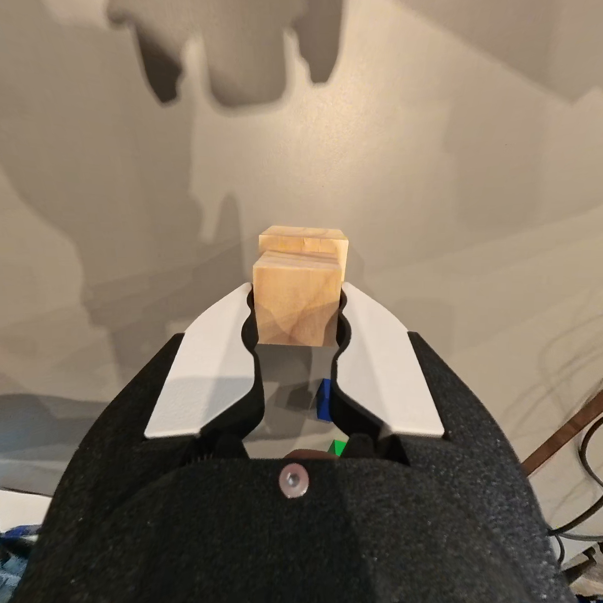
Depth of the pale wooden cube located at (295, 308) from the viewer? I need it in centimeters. 11.7 centimeters
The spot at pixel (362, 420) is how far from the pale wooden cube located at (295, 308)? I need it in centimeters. 6.0 centimeters
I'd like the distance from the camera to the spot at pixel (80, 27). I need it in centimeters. 14.9 centimeters
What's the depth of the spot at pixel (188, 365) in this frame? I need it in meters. 0.079 meters
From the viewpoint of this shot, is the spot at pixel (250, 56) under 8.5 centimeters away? no
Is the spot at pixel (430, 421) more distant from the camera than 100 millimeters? no
